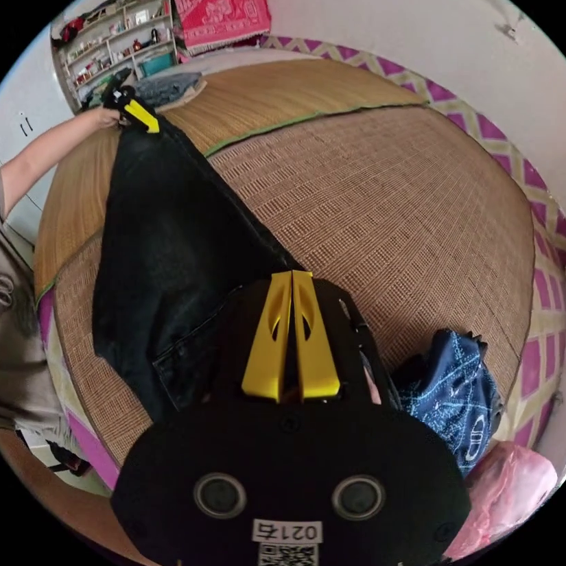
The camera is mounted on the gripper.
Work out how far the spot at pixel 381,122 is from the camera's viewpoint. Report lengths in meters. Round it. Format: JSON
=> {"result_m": 0.58}
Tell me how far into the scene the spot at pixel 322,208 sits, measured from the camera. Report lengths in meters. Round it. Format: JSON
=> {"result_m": 0.40}
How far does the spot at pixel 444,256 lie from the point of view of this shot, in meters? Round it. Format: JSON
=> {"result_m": 0.38}
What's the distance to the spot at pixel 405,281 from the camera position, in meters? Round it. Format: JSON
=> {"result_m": 0.35}
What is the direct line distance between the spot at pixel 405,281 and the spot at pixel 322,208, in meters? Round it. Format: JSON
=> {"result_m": 0.23}
